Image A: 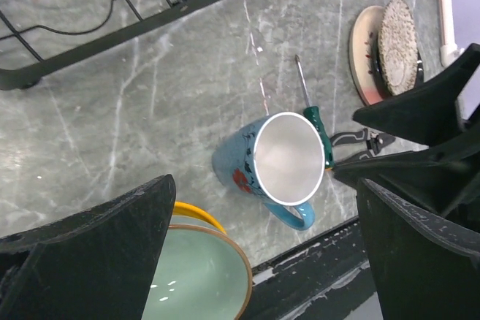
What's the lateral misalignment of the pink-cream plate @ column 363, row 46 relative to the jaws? 144 mm right
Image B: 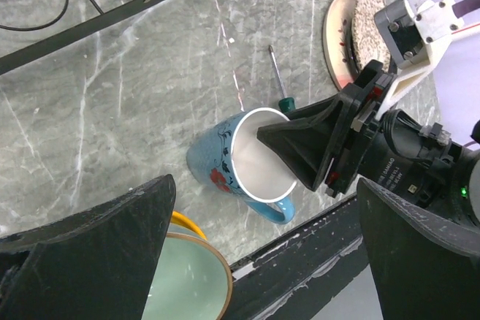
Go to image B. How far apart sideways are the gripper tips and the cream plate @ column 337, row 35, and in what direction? 101 mm right
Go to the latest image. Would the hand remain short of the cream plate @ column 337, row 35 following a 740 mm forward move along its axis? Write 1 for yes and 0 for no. 0
